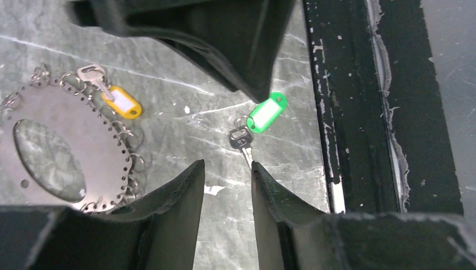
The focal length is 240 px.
Measured along the approach axis, the fingertips are short of the yellow tag located at [124, 104] by 4.1in.
Measured left/right from the fingertips, the yellow tag located at [124, 104] sits 4.5in to the left.
The sideways correction needed to align the end effector with the green tag located at [270, 109] is 1.5in to the right.
To be level with the green tag located at [270, 109], the gripper must still advance 3.9in.
